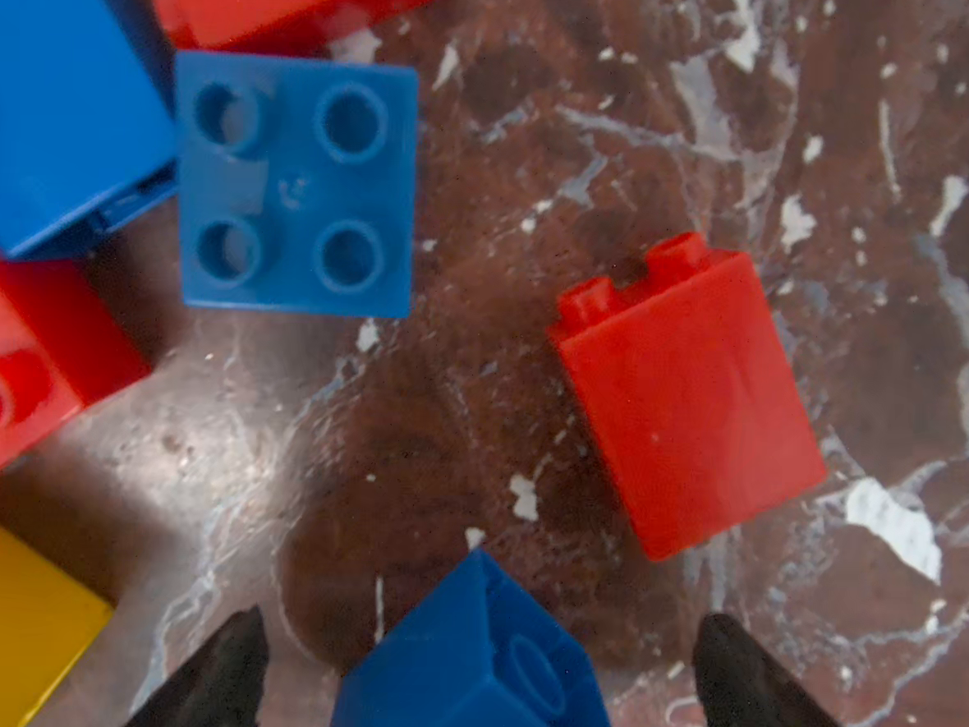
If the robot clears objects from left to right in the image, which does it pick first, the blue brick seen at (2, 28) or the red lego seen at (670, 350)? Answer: the blue brick
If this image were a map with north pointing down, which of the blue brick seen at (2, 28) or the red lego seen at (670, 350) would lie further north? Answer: the red lego
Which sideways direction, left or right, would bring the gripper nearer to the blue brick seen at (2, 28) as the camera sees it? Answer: left
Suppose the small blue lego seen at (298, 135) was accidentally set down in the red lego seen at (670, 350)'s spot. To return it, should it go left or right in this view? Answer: left
